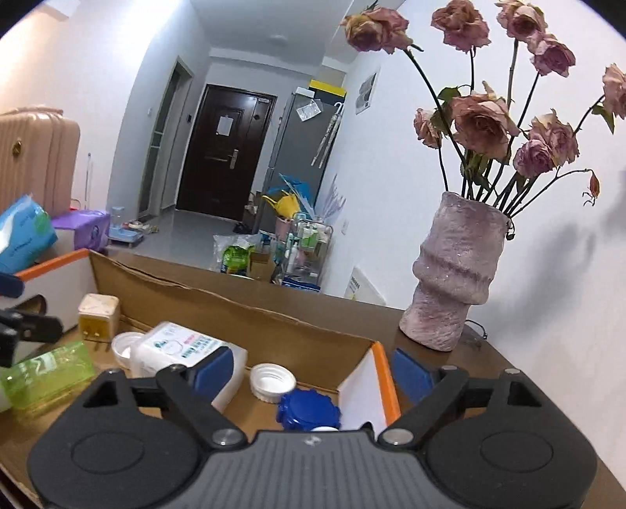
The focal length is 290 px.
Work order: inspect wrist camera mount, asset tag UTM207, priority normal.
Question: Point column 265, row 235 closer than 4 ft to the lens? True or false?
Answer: false

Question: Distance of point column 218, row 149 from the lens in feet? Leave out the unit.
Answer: 13.3

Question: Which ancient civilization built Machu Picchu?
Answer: The Inca

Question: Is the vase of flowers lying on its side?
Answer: No, the vase is standing upright.

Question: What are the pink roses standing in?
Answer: A textured, pinkish vase

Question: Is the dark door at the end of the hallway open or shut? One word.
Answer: Shut

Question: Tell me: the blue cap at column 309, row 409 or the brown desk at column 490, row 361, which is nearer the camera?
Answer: blue cap

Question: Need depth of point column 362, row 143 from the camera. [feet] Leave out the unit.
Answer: 5.8

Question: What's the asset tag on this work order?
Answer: UTM207

